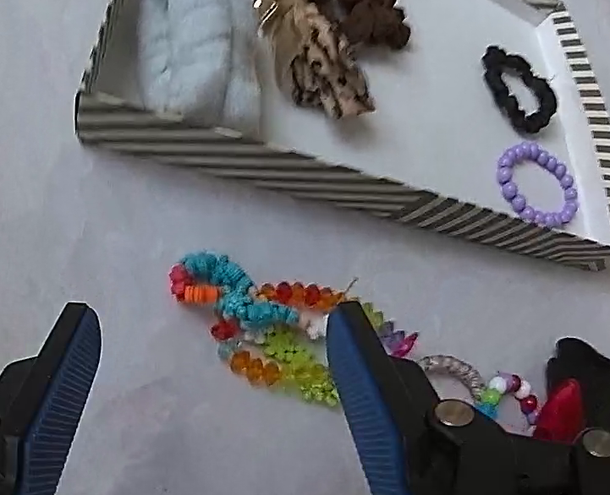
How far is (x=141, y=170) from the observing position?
0.20 metres

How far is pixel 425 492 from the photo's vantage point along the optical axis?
0.237 ft

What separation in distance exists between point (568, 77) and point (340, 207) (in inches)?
9.94

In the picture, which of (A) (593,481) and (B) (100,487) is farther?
(B) (100,487)

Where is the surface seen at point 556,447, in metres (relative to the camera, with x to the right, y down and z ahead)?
(0.046, 0.036, 0.081)

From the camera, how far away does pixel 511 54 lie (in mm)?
334

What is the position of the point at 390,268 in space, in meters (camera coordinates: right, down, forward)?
(0.040, 0.010, 0.241)

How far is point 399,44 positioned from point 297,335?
18.5 cm

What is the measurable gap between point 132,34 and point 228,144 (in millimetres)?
79

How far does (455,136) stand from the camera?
290 mm

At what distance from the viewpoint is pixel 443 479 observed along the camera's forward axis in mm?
75

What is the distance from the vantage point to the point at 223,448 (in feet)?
0.60

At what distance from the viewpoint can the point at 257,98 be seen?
0.674 ft

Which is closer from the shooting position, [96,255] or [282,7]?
[96,255]

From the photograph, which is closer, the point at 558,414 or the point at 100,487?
the point at 100,487

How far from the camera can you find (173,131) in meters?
0.18

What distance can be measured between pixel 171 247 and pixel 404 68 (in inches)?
7.06

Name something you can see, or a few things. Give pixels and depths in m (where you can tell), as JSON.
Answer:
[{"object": "black scrunchie", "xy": [516, 87], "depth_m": 0.339}, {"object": "purple bead bracelet", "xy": [537, 182]}, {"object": "striped tray", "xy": [300, 176], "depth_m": 0.209}, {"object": "brown scrunchie", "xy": [372, 7], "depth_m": 0.261}, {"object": "pale blue scrunchie", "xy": [190, 53], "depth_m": 0.187}]
